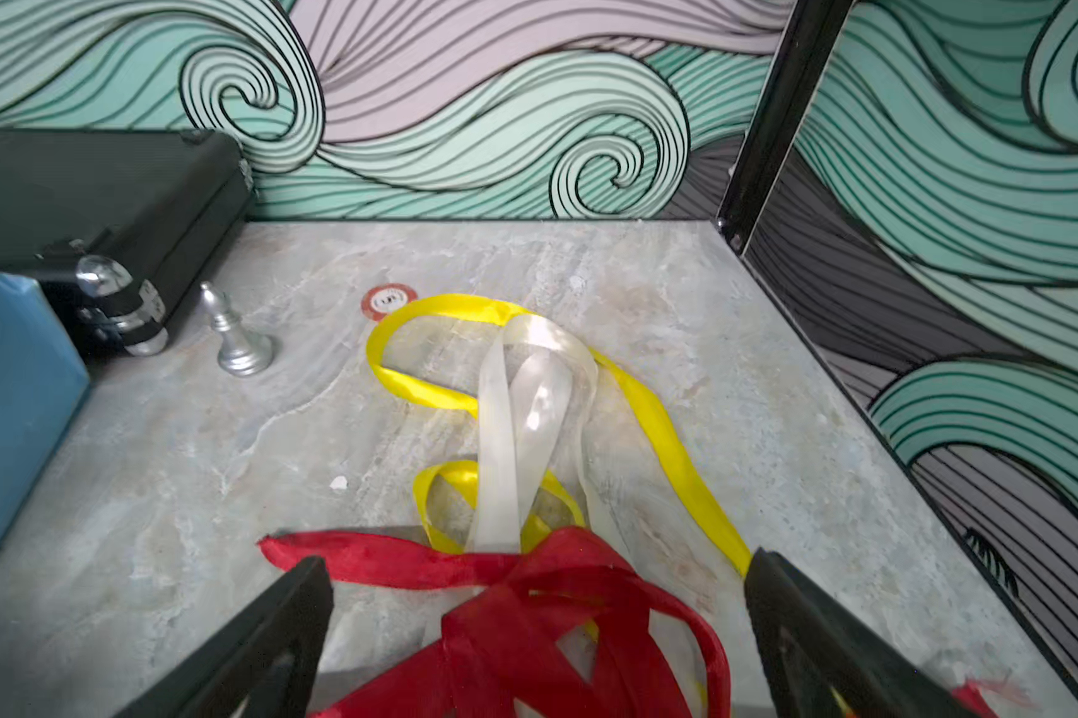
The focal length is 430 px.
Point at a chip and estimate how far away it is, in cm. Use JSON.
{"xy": [390, 300], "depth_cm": 33.0}
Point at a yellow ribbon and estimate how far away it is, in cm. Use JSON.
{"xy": [667, 432], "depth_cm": 25.8}
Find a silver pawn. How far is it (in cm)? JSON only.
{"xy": [235, 338], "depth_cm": 25.6}
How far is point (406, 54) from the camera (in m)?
0.365
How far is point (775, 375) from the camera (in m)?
0.311
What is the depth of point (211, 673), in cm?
6.4
